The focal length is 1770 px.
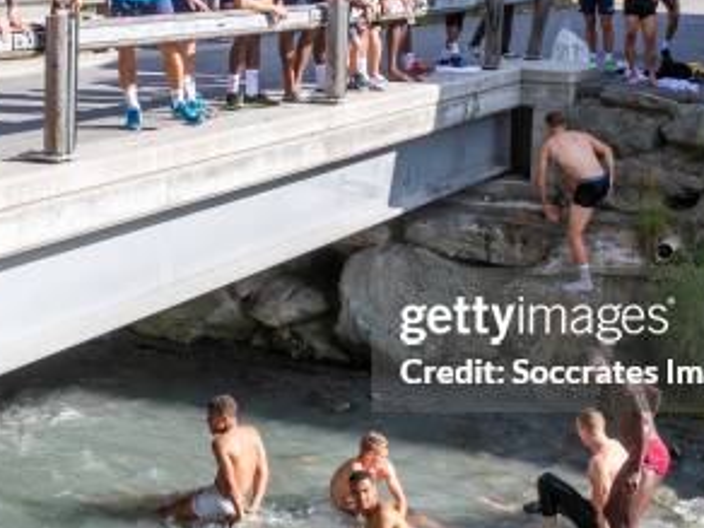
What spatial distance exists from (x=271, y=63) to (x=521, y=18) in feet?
23.2

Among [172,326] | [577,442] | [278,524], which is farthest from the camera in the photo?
[172,326]

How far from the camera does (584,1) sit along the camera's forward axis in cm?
1583

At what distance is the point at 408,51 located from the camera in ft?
44.1

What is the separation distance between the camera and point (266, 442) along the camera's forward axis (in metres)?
12.9

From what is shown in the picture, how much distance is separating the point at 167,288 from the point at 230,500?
6.56 feet

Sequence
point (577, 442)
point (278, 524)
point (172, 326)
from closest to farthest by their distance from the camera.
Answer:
point (278, 524) → point (577, 442) → point (172, 326)

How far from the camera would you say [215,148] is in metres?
9.58

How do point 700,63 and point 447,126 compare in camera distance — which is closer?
point 447,126

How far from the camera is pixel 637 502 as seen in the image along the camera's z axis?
10.9 meters

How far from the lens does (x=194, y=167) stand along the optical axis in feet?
30.7

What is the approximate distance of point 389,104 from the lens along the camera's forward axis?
11854 millimetres

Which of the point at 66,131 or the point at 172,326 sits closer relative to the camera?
the point at 66,131

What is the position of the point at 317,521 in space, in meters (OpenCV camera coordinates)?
(-0.22, 1.62, 11.24)

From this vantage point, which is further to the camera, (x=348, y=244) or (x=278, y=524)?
(x=348, y=244)

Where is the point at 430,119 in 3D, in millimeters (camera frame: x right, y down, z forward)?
(554, -1024, 12588)

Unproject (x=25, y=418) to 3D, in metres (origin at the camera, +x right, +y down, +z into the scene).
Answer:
(-2.38, 1.13, 12.87)

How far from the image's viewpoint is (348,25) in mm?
11561

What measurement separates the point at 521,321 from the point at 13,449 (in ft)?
14.6

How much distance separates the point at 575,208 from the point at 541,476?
9.26ft

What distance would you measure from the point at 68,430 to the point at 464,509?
9.64 ft

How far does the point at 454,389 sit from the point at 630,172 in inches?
89.8

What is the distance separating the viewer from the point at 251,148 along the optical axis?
9964mm
